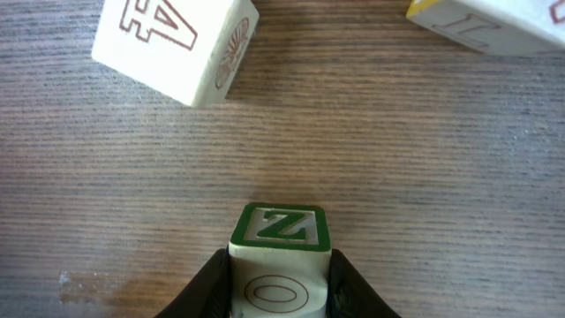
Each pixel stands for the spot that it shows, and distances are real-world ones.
Measured point to point, pixel (205, 141) and pixel (288, 107) are 1.3 inches apart.
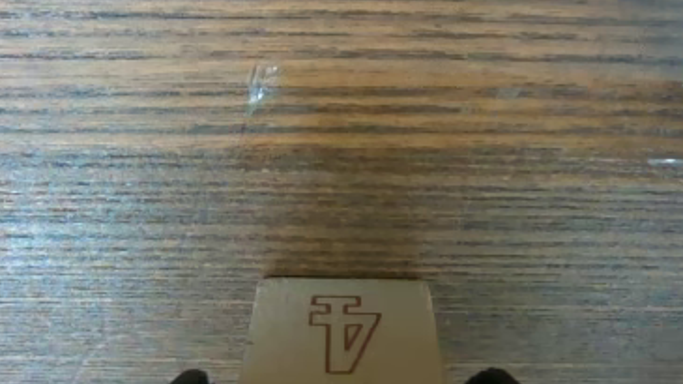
Measured point to point, pixel (8, 2) and pixel (34, 160) are 1.0 inches apart.
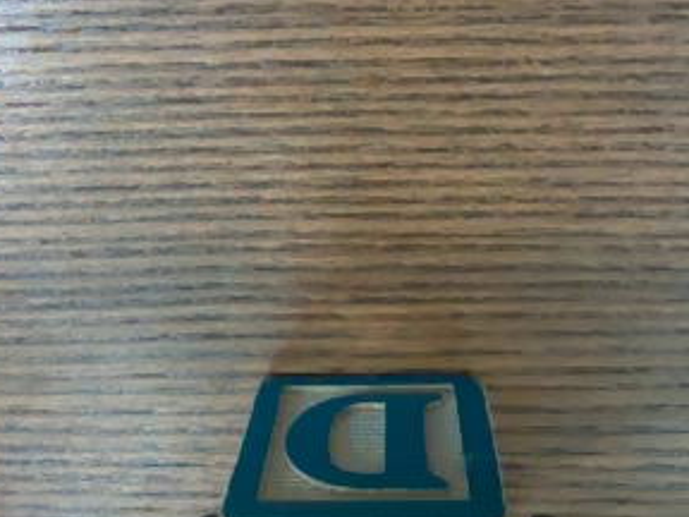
Measured point to point, pixel (137, 29) and pixel (372, 465) are 2.2 inches apart.
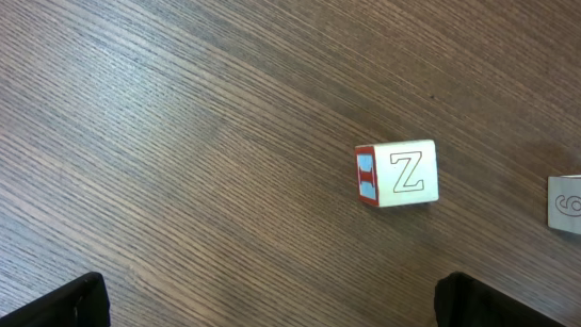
Measured point to point, pixel (475, 143) and pixel (161, 310) are 7.9 inches apart.
